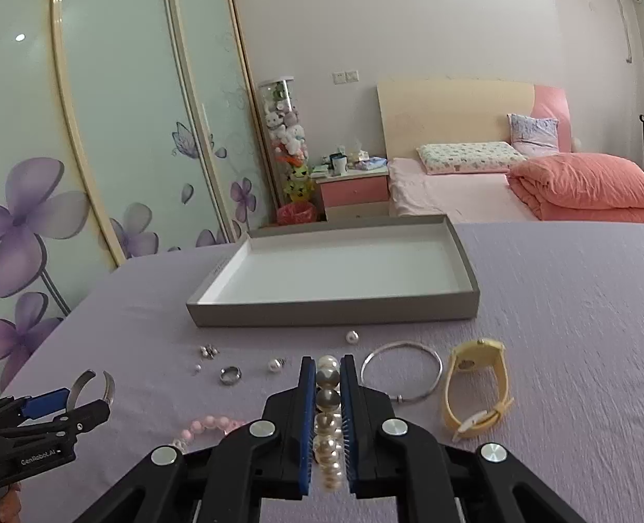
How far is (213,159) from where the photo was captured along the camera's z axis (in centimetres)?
155.3

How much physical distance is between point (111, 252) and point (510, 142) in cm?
242.6

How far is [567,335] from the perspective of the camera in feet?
0.789

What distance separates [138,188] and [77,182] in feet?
1.111

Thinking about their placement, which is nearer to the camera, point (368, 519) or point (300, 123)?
point (368, 519)

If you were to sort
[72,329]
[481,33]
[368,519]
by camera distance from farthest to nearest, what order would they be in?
[481,33] > [72,329] > [368,519]

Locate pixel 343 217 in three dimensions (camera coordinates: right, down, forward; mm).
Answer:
(146, -300, 2148)

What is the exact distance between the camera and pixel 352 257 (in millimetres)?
448

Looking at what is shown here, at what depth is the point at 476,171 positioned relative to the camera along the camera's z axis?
168.6 centimetres

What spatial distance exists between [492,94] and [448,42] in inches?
19.04

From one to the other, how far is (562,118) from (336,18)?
1.804 metres

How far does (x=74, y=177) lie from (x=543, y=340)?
3.619 ft

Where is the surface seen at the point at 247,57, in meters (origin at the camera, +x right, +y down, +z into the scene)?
(-0.557, -1.528, 1.992)

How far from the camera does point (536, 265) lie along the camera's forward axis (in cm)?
35.2

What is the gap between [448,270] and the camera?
1.239ft

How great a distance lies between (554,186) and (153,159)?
159.5cm

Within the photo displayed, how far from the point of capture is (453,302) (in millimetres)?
288

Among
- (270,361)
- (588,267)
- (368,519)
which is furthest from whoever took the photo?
(588,267)

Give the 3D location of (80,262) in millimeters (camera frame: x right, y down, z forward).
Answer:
(-703, -12, 739)

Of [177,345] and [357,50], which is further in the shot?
[357,50]

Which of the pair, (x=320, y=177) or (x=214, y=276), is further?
(x=320, y=177)

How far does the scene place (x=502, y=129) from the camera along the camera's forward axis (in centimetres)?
189.5

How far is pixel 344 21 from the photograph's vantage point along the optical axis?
178.8 cm
